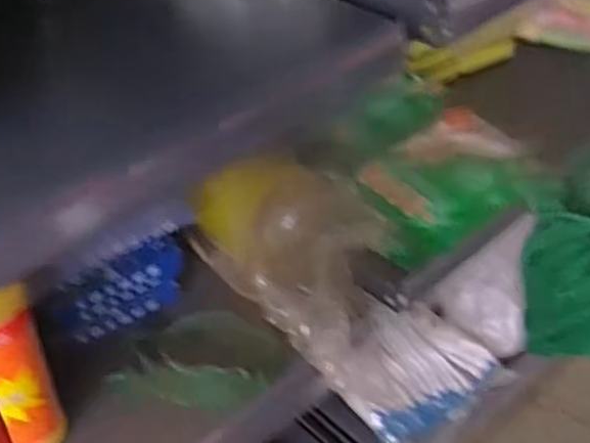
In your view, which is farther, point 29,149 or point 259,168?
point 259,168

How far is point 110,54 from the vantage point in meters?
0.62

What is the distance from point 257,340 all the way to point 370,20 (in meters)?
0.29

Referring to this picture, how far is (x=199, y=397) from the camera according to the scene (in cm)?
63.4

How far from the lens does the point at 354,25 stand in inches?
24.24

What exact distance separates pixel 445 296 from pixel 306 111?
39.7cm

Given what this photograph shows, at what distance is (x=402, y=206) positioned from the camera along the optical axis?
2.705 ft

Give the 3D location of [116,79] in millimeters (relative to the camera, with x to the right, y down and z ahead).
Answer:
(-157, -123, 633)

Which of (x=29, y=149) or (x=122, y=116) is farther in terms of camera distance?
(x=122, y=116)

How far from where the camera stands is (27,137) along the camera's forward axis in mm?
584

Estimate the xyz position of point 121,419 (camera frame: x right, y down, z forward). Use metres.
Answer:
(-0.157, 0.178, 0.648)

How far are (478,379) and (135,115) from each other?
572 millimetres

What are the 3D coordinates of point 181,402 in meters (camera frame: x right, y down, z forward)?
(-0.101, 0.160, 0.640)

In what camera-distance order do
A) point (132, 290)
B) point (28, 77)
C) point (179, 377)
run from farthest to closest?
point (132, 290)
point (179, 377)
point (28, 77)

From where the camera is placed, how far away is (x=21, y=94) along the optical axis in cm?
57.4

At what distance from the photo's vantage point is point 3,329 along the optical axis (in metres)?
0.50

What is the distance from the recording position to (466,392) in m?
0.95

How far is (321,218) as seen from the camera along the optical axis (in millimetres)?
737

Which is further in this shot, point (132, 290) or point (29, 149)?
point (132, 290)

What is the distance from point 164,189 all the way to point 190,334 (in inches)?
5.36

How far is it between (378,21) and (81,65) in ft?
0.81

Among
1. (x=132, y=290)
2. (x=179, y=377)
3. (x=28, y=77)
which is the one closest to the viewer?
(x=28, y=77)

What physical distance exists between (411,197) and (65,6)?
0.42m
